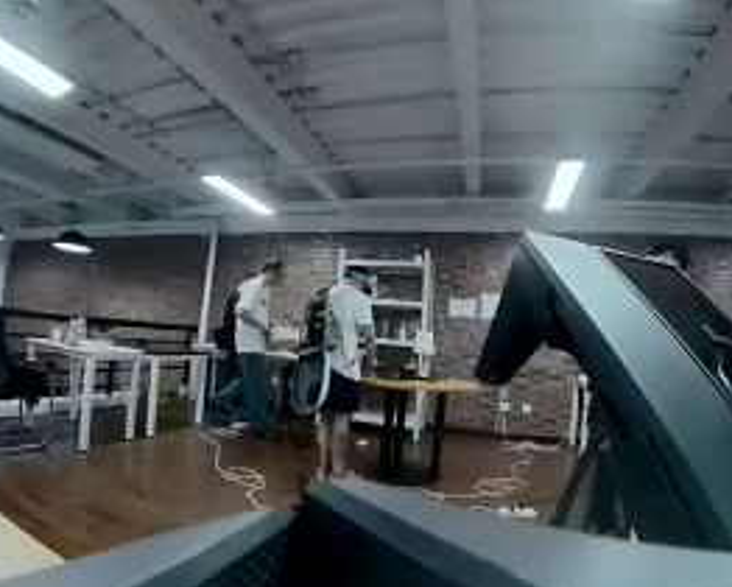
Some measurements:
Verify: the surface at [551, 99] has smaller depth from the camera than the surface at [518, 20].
Nope.

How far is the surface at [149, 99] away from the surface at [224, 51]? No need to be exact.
1.3 m.

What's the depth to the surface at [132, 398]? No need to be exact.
3.1 m.

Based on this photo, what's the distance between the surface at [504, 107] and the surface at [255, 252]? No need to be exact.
3.4 m.

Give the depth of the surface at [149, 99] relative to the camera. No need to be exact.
3.2 m.

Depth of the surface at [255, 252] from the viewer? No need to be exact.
5.2 m.

